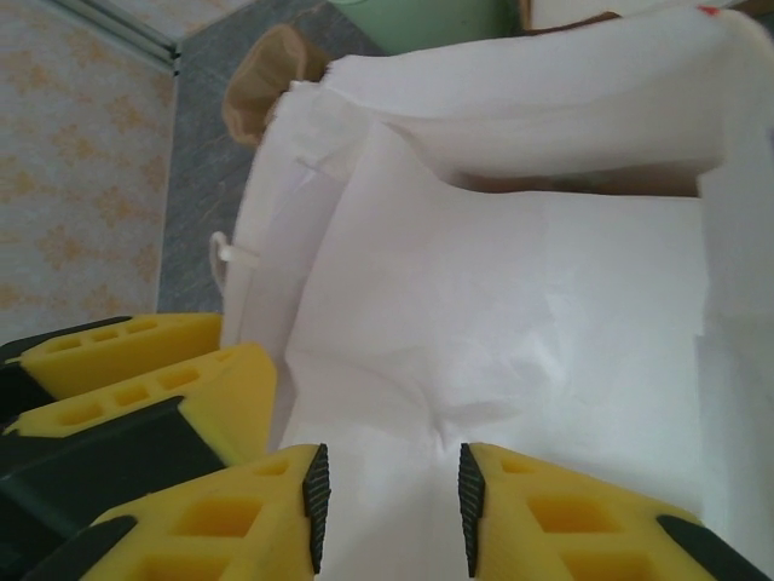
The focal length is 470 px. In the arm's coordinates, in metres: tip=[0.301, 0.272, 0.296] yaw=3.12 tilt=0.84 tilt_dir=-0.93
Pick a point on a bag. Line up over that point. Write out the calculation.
Bag: at (433, 314)
Where the gripper would land: (568, 413)
Offset right in the image ≈ -0.056 m
Offset up in the image ≈ 0.045 m
Image right, in the arm's axes = (cos(yaw), sin(yaw)) = (cos(3.12), sin(3.12)) = (-1.000, 0.022)
Image up, in the arm's axes = (-sin(yaw), cos(yaw)) = (-0.022, -1.000)
Move = offset right × image right + offset up × image up = -0.056 × (-1.000, 0.022) + 0.045 × (-0.022, -1.000) = (0.055, -0.046) m
Target = tip + move = (0.301, 0.272) + (0.055, -0.046) = (0.356, 0.226) m
Distance to move = √(0.055² + (-0.046)²) = 0.072 m
Lined up already (within 0.02 m)? 0.072 ≥ 0.02, so no
